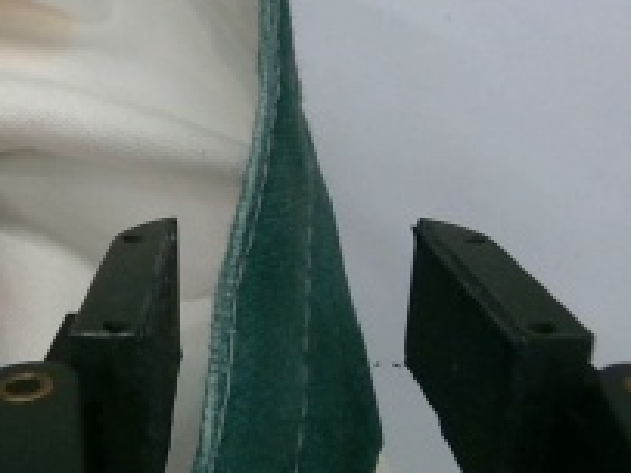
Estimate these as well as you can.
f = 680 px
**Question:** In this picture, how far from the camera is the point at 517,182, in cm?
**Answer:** ~24.8 centimeters.

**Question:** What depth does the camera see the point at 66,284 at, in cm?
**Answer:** ~17.1 centimeters.

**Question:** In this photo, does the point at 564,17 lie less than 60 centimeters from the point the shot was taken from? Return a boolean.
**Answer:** True

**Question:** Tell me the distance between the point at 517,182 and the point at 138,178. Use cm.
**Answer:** ~13.9 centimeters.

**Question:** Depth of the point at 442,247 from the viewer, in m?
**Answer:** ~0.097 meters.

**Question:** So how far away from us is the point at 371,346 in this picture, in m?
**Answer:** ~0.203 meters.

